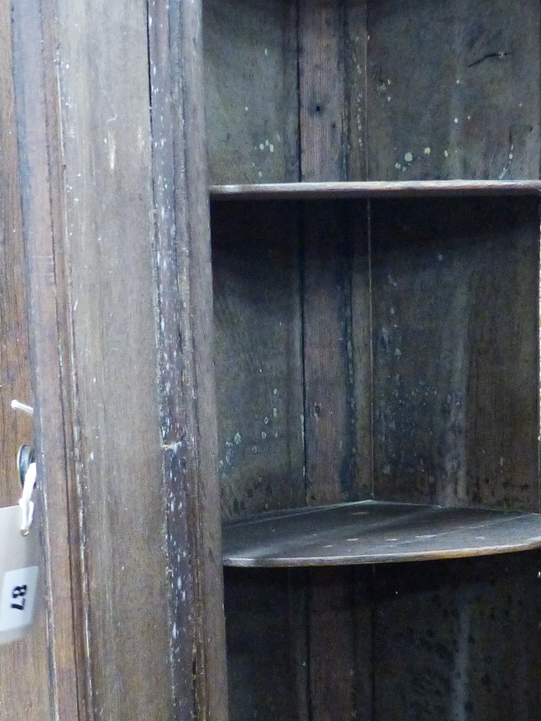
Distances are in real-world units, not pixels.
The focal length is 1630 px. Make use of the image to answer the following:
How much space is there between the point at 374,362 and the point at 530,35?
0.35 m

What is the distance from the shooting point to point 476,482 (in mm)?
1561

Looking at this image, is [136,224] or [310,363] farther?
[310,363]

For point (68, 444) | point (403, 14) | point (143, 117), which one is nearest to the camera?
point (68, 444)

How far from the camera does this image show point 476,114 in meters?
1.54

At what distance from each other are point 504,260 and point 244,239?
0.25 m

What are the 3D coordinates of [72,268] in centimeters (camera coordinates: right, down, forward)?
(-10, -5, 88)

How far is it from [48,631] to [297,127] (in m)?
0.80

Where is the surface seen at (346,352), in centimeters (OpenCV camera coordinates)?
(8, -1, 163)

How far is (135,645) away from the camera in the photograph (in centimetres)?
99

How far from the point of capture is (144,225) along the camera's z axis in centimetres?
104

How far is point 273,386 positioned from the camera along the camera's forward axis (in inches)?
62.4

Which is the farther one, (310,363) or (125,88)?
(310,363)

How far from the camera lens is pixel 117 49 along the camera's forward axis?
0.99 meters

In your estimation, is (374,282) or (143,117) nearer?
(143,117)

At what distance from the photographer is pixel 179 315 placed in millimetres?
1098

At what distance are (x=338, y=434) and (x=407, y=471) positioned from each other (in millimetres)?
78

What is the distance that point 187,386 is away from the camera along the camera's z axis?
111 cm

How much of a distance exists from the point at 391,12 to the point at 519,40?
5.7 inches

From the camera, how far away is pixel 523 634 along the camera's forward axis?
5.11 feet

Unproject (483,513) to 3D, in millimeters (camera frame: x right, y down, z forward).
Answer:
(200, 143, 1523)

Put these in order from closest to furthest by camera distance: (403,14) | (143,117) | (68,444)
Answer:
(68,444), (143,117), (403,14)

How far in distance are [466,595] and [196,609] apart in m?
0.53
